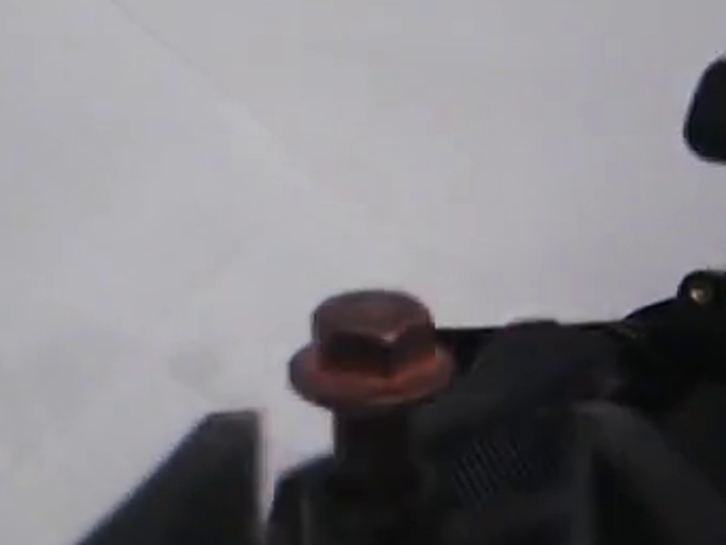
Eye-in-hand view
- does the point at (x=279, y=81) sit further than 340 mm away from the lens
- yep
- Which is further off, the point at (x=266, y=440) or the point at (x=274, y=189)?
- the point at (x=274, y=189)
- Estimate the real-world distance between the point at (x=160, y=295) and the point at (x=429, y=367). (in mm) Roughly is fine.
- 389 mm
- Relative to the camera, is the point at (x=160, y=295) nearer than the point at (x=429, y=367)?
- nope
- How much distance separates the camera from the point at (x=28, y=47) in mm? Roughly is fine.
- 561 mm
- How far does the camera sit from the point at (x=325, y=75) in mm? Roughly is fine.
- 605 mm
